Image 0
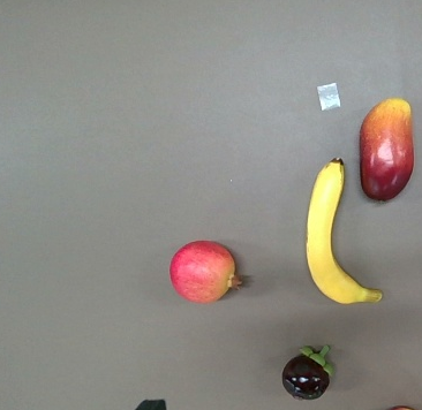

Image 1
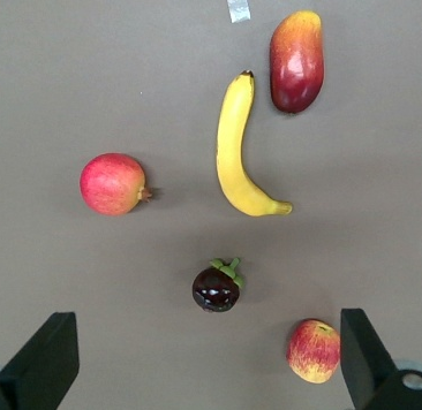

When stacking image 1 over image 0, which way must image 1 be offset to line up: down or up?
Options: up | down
down
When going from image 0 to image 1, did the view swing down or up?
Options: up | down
down
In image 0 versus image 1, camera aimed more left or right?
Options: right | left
left
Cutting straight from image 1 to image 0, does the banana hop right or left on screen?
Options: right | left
right
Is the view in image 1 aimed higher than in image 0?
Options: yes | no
no
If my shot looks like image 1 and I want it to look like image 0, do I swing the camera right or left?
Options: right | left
left
